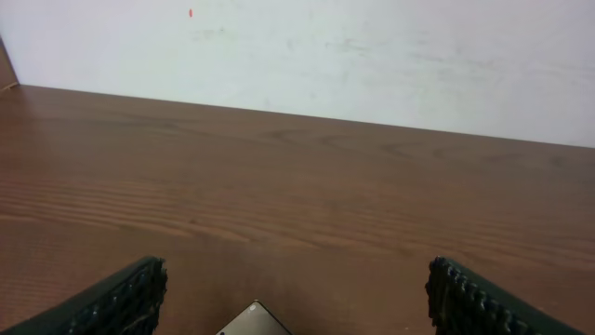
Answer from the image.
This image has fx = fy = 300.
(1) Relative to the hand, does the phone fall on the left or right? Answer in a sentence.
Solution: In the photo, the phone is found to the left of the gripper.
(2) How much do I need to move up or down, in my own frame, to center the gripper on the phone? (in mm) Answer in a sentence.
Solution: In the end effector frame, the vertical misalignment between the approach axis and the phone is 142 millimetres down.
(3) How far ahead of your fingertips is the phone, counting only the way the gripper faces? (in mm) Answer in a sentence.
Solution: Depth-wise, along the approach, the phone lies in front of the fingers by 89 millimetres.
